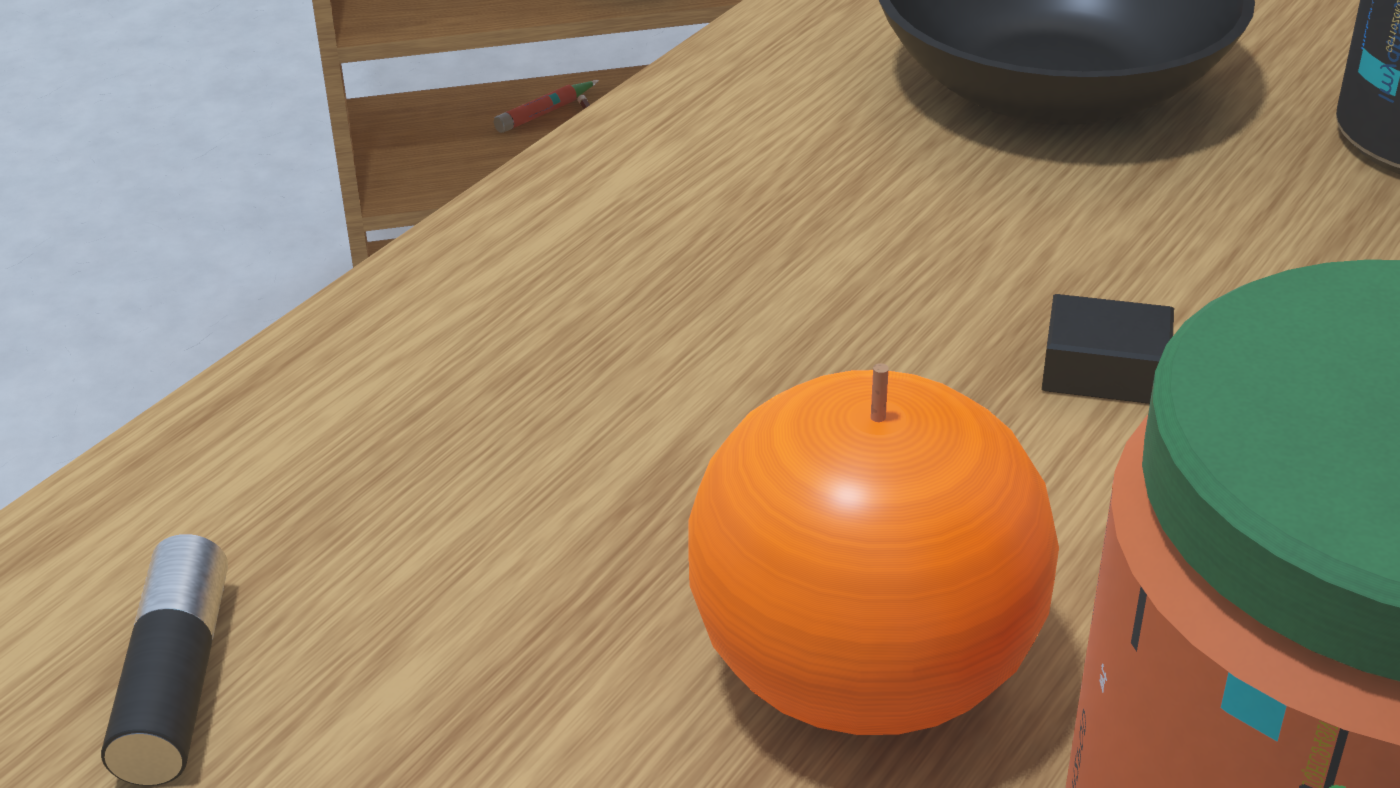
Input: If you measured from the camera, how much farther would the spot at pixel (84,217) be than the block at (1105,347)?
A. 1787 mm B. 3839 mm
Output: A
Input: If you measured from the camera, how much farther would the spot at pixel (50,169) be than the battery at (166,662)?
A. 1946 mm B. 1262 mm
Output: A
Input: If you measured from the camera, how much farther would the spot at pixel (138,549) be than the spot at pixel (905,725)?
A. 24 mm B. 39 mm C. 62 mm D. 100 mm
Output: C
